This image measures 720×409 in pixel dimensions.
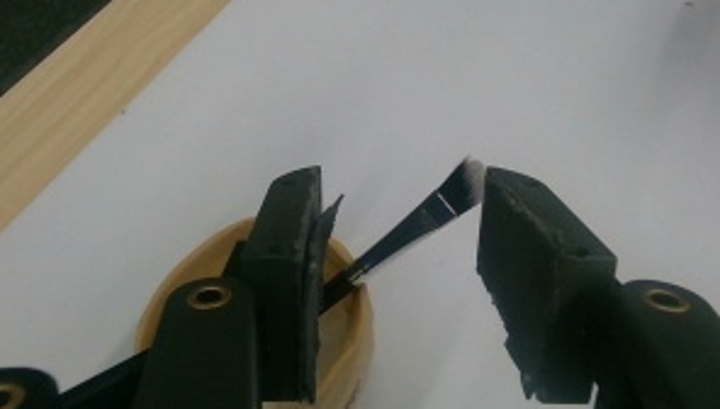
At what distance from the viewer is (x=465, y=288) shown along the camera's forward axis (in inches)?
10.01

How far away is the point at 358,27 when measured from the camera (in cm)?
33.9

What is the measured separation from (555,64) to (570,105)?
3.2 centimetres

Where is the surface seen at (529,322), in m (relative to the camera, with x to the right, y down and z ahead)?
(0.026, 0.018, 0.084)

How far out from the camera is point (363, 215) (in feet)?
0.896

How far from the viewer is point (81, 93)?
0.346 m

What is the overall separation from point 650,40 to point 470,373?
0.241 m

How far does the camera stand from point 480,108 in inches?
11.99

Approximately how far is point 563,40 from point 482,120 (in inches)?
3.35

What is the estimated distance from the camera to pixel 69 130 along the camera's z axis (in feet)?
1.092

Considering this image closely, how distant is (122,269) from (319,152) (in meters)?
0.118

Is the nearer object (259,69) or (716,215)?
(716,215)

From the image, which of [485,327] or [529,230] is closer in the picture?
[529,230]

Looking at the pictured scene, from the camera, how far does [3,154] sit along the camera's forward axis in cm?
32.5

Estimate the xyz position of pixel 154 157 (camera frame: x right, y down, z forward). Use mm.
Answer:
(-116, -27, 296)

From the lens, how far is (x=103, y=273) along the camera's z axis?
262mm

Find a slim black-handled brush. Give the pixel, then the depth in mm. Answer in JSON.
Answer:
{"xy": [414, 227], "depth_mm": 158}

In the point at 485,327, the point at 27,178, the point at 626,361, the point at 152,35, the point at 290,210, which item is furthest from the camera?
the point at 152,35
